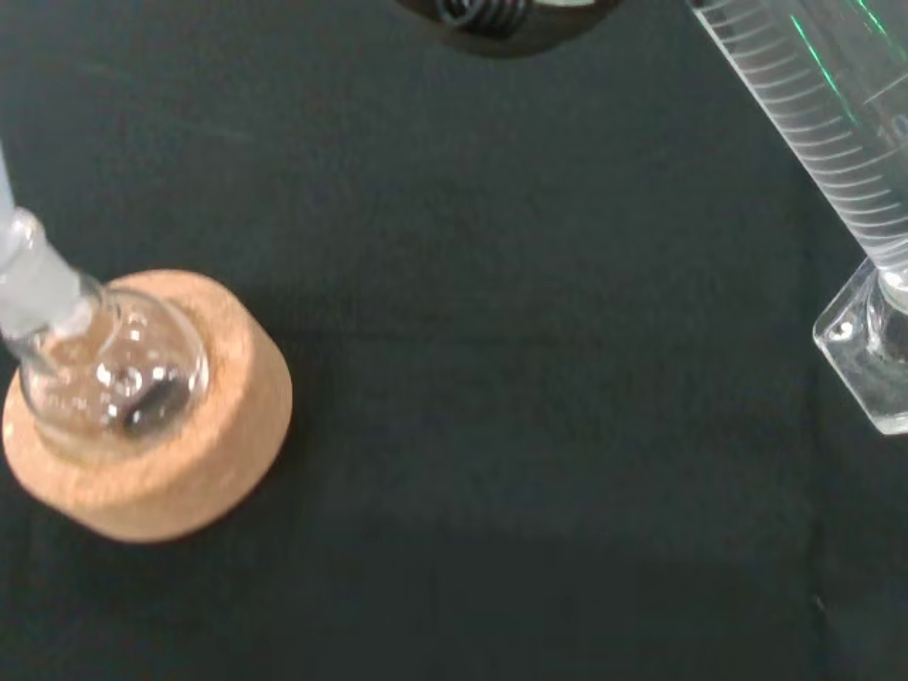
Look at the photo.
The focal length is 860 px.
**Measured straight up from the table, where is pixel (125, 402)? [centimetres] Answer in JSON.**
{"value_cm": 4.0}

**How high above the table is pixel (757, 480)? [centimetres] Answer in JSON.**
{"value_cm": 0.0}

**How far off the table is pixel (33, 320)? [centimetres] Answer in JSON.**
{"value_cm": 7.2}

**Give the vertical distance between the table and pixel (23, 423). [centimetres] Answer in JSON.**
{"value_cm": 3.4}

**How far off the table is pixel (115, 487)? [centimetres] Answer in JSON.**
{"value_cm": 3.0}

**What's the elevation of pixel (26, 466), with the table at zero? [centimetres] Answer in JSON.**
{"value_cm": 3.1}

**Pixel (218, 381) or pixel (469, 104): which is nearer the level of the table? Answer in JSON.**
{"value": "pixel (469, 104)"}

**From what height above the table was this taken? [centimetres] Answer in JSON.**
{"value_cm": 23.1}

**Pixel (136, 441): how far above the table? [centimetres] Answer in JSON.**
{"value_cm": 3.3}

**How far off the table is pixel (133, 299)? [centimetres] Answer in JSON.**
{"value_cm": 5.3}

